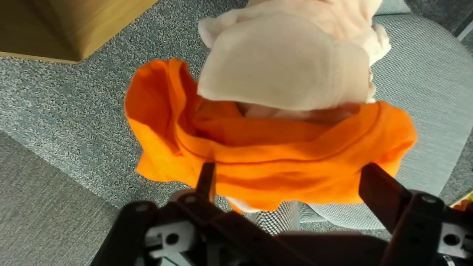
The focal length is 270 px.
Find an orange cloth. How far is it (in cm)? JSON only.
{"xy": [286, 160], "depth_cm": 14.9}
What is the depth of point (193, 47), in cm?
92.3
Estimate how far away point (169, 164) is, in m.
0.182
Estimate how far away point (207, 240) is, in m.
0.095
